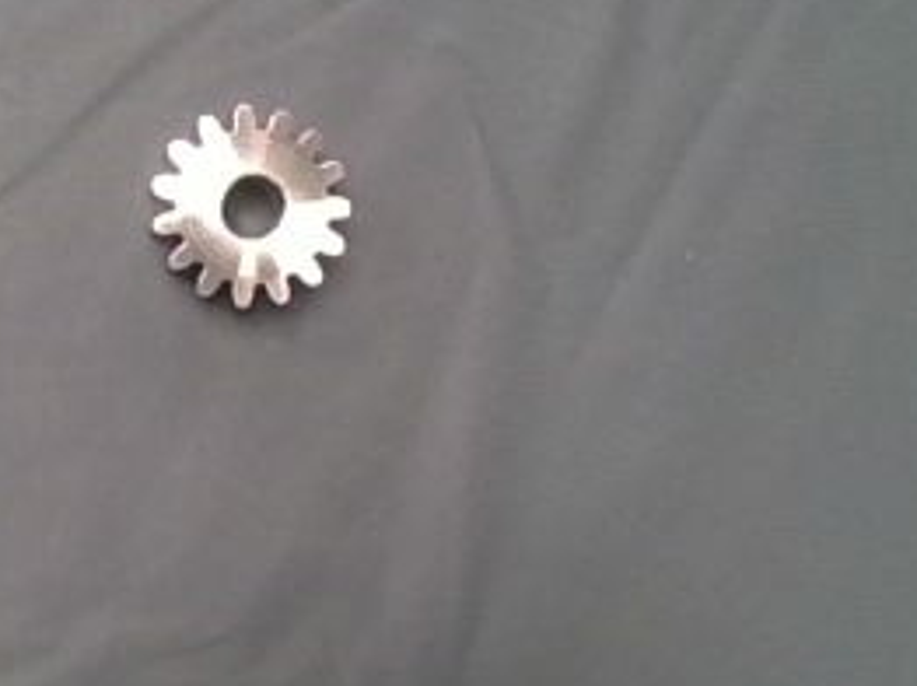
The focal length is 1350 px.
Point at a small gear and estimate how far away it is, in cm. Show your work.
Location: (243, 159)
Edge pixels: (154, 217), (345, 196)
Size in pixels = sqrt((345 - 154)^2 + (217 - 196)^2) = 192 px
Actual size ≈ 4.9 cm
Depth = focal length * actual size / size in pixels = 1350 * 4.9 / 192 = 34.5 cm
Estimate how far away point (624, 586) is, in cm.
38.8
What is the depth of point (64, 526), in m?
0.37
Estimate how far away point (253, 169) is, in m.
0.34
